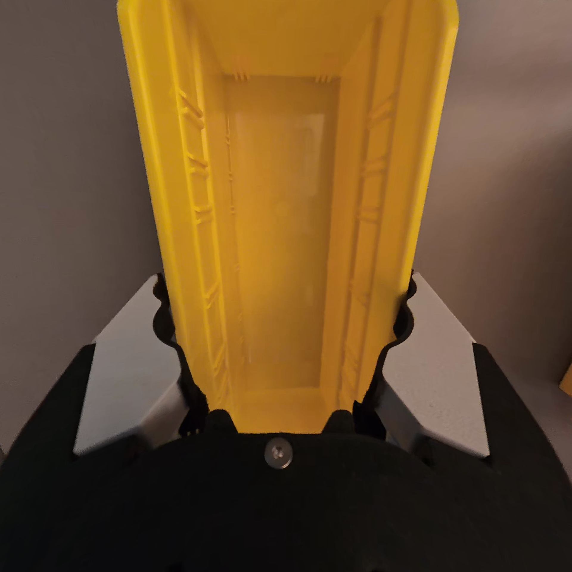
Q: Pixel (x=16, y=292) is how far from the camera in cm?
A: 20.5 centimeters.
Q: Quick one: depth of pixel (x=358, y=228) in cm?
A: 14.4 centimeters.
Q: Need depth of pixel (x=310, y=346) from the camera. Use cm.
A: 22.8 centimeters.
